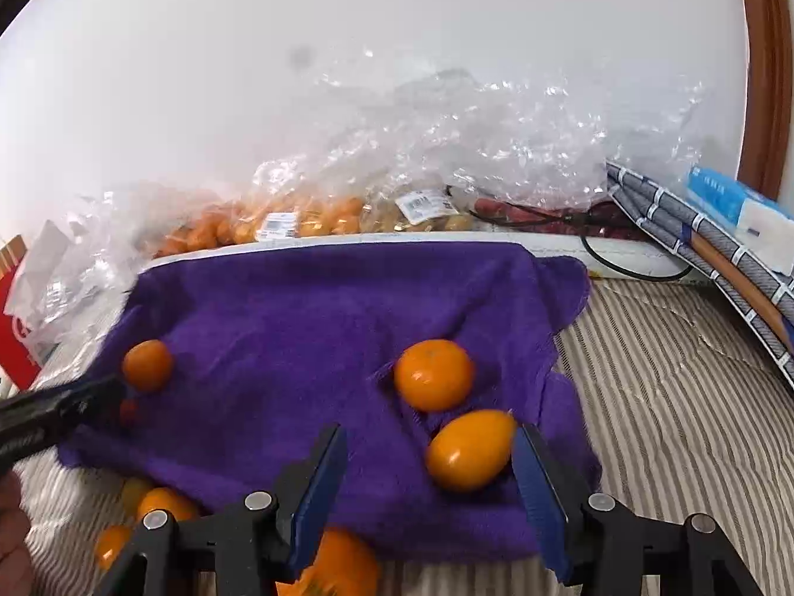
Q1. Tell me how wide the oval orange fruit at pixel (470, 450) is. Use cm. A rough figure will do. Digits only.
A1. 3

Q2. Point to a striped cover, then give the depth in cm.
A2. (689, 409), 18 centimeters

